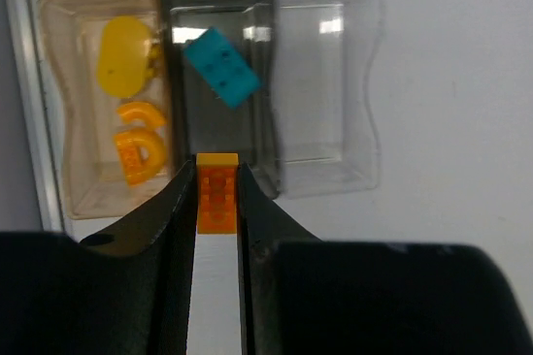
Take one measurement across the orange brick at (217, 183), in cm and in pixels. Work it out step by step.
Real span ≈ 3.2 cm
Edges: (217, 153), (217, 234)
Span in the image = 234 - 153 = 81 px
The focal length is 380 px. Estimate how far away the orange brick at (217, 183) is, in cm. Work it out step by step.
Distance = focal length × real span / span in the image = 380 × 3.2 / 81 = 15.0 cm
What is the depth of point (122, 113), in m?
0.324
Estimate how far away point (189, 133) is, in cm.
34.2
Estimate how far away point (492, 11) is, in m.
0.351
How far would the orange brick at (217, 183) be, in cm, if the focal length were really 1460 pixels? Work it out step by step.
Distance = focal length × real span / span in the image = 1460 × 3.2 / 81 = 57.7 cm
